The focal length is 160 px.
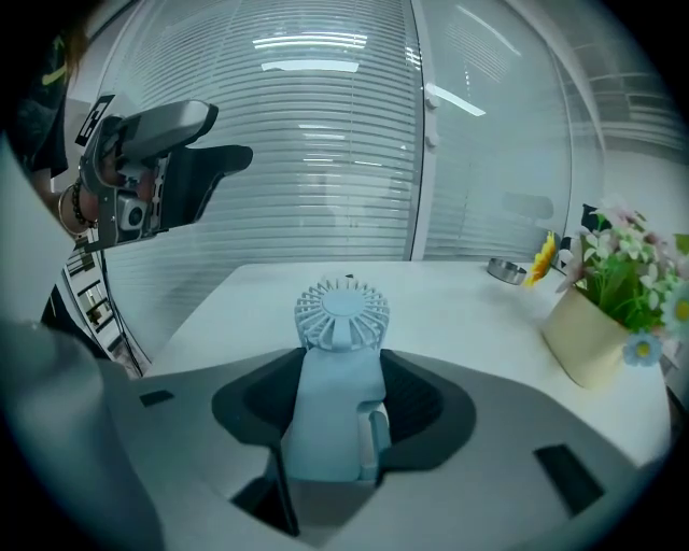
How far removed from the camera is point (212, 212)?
293mm

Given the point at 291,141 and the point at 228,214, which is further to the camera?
the point at 228,214

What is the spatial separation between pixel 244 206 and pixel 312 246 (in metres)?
0.175

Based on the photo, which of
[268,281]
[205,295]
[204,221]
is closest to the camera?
[268,281]

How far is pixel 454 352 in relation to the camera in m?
0.132

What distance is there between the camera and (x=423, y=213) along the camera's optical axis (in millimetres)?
332

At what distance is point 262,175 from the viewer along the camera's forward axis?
28.5 centimetres

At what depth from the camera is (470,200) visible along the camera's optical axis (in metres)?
0.344

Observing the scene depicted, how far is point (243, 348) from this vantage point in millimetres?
127

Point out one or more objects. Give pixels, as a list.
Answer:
- fan [342, 313]

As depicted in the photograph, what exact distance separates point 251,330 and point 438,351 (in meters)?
0.189

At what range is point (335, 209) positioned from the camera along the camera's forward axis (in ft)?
1.103

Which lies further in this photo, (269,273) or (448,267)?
(448,267)

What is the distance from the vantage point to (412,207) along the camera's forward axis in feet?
1.137

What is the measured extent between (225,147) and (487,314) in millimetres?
371

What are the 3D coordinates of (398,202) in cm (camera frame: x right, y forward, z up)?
(12.6, 34.9, 15.9)

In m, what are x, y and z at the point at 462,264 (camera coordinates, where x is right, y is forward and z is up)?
(0.309, 0.371, 0.018)

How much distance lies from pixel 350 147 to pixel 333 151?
3.7 cm
